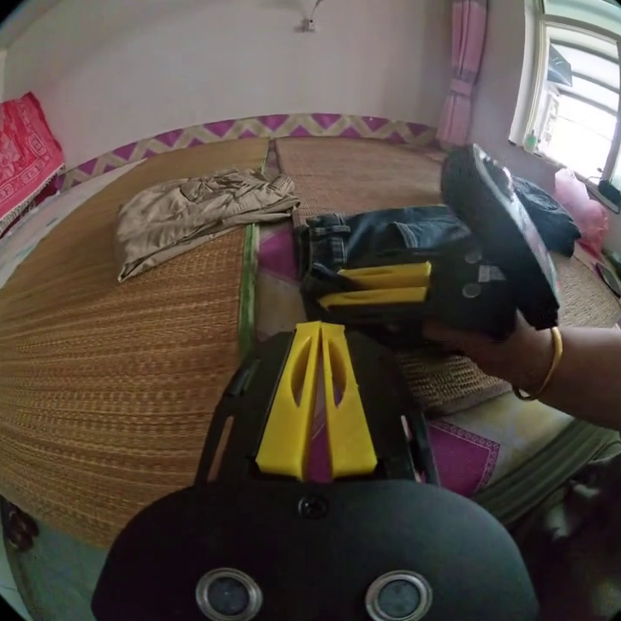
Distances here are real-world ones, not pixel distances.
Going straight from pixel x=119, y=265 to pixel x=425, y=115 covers 249.0 cm.
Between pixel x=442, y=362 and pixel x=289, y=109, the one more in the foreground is pixel x=442, y=362.
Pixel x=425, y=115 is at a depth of 160.2 cm.
